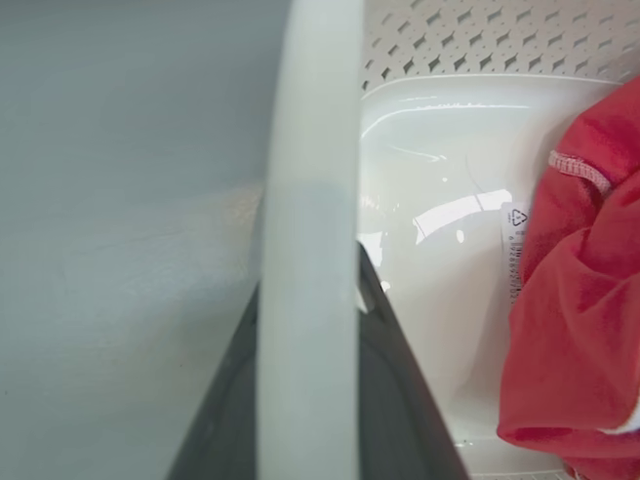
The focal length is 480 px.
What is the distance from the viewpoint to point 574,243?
0.186m

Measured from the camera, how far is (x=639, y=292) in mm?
153

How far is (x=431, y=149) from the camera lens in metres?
0.216

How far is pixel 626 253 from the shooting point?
0.177 m

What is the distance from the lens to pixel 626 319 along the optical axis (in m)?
0.154

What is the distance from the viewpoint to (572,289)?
176 mm

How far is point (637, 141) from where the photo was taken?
18.9 centimetres

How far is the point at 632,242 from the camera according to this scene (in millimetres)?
177
